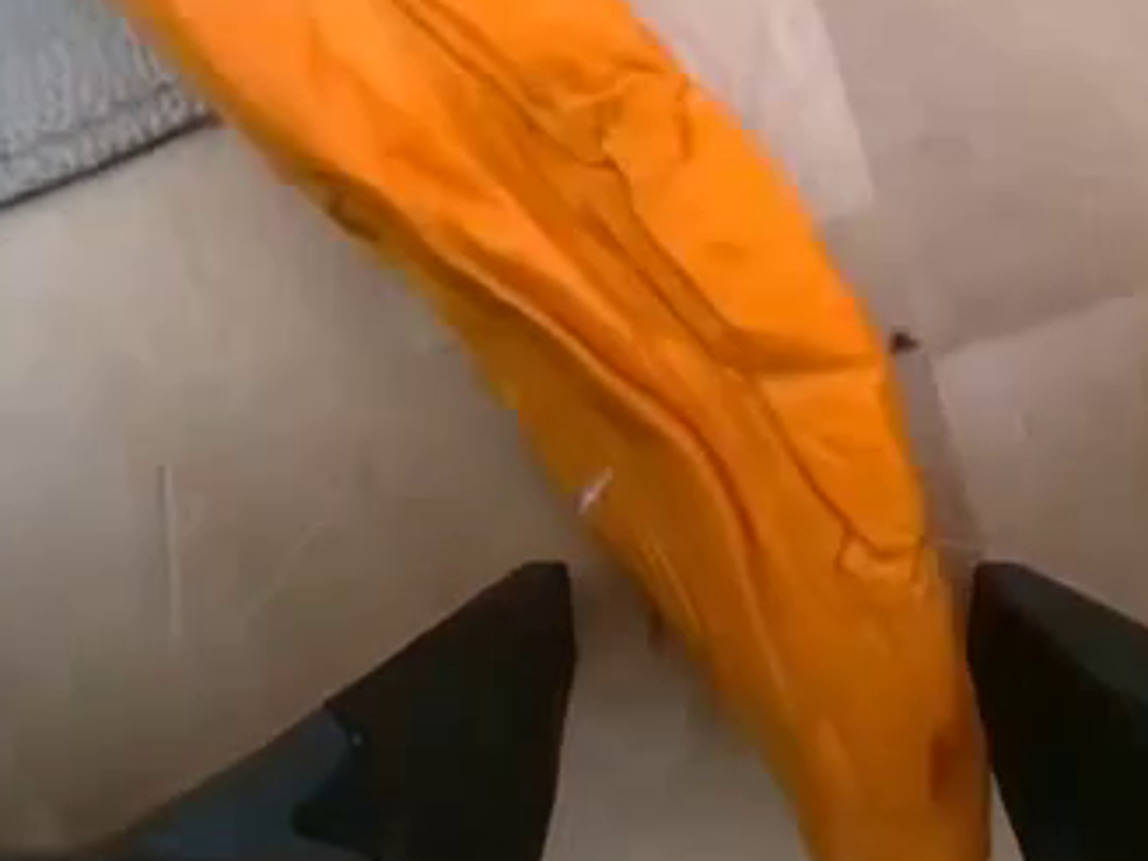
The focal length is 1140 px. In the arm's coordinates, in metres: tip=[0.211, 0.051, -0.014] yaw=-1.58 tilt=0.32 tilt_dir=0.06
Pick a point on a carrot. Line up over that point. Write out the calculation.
Carrot: at (614, 390)
Going straight down, the gripper lands at: (794, 613)
Gap right in the image ≈ -0.015 m
Gap up in the image ≈ 0.022 m
Image right, in the arm's axes = (cos(yaw), sin(yaw)) = (cos(-1.58), sin(-1.58)) = (-0.009, -1.000)
Image up, in the arm's axes = (-sin(yaw), cos(yaw)) = (1.000, -0.009)
Move = gap right × image right + gap up × image up = -0.015 × (-0.009, -1.000) + 0.022 × (1.000, -0.009) = (0.022, 0.015) m
New position = tip + move = (0.211, 0.051) + (0.022, 0.015) = (0.233, 0.066) m
Distance to move = √(0.022² + 0.015²) = 0.027 m
Lined up already (within 0.02 m)? 0.027 ≥ 0.02, so no
